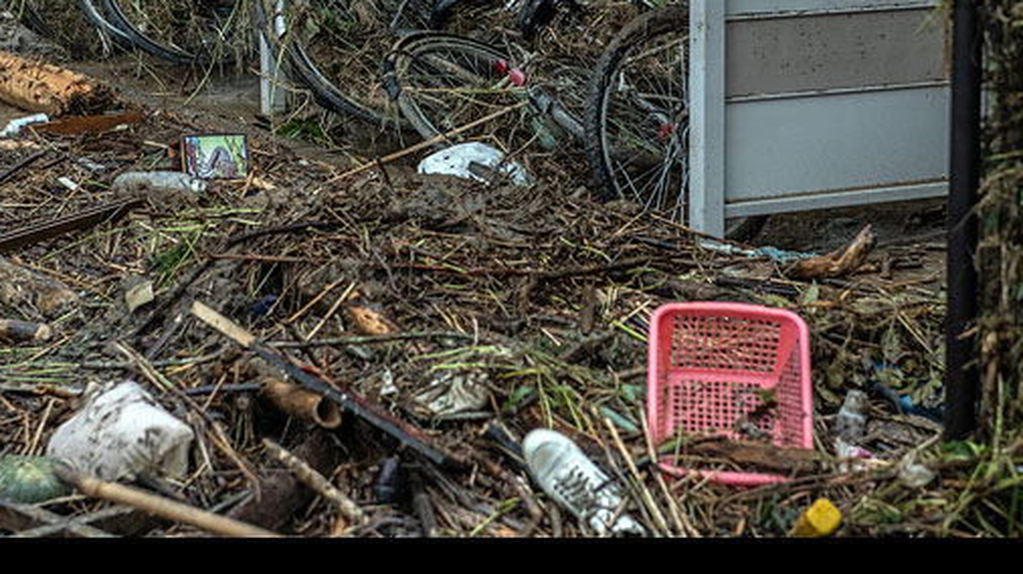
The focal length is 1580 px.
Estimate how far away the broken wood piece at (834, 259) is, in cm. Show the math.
Endpoints: (791, 278), (877, 237)
Physical span ~ 28.0 cm
Span in the image = sqrt((877 - 791)**2 + (278 - 237)**2) = 95 px
Distance from the camera = focal length * physical span / span in the image = 1580 * 28.0 / 95 = 465.7 cm
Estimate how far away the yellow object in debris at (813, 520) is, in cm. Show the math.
Endpoints: (795, 521), (842, 521)
Physical span ~ 9.1 cm
Span in the image = 842 - 795 = 47 px
Distance from the camera = focal length * physical span / span in the image = 1580 * 9.1 / 47 = 305.9 cm
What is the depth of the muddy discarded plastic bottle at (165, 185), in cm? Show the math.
Endpoints: (113, 181), (206, 187)
Physical span ~ 35.5 cm
Span in the image = sqrt((206 - 113)**2 + (187 - 181)**2) = 93 px
Distance from the camera = focal length * physical span / span in the image = 1580 * 35.5 / 93 = 603.1 cm
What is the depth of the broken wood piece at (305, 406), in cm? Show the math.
Endpoints: (259, 386), (342, 421)
Physical span ~ 20.3 cm
Span in the image = sqrt((342 - 259)**2 + (421 - 386)**2) = 90 px
Distance from the camera = focal length * physical span / span in the image = 1580 * 20.3 / 90 = 356.4 cm
